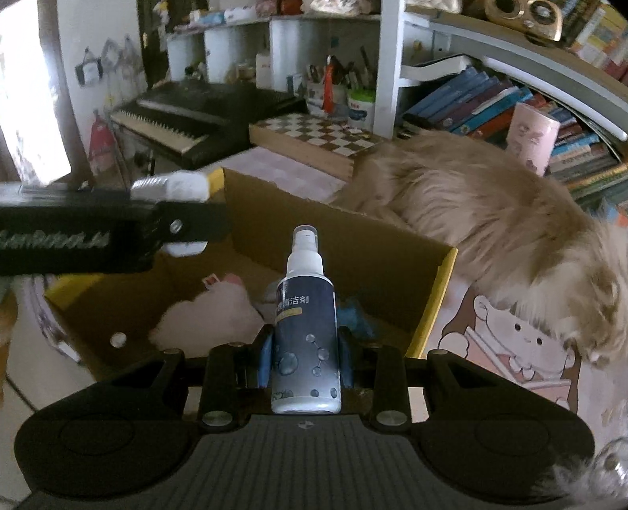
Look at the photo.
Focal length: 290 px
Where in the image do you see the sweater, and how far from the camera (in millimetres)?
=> sweater not found
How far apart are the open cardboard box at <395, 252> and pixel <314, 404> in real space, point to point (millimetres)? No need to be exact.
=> 158 millimeters
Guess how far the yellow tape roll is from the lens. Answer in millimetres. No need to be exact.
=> not in the image
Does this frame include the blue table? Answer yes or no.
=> no
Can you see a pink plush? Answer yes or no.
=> yes
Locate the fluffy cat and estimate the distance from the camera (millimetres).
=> <494, 220>, 323 millimeters
